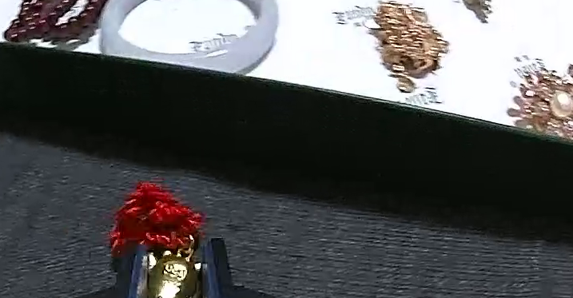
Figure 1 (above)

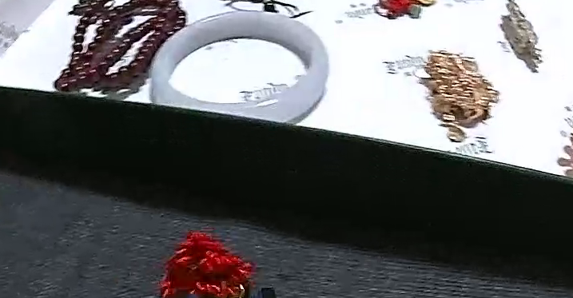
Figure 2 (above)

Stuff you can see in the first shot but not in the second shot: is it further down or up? Down.
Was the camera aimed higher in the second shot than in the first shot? Yes.
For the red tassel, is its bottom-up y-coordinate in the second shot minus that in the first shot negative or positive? Negative.
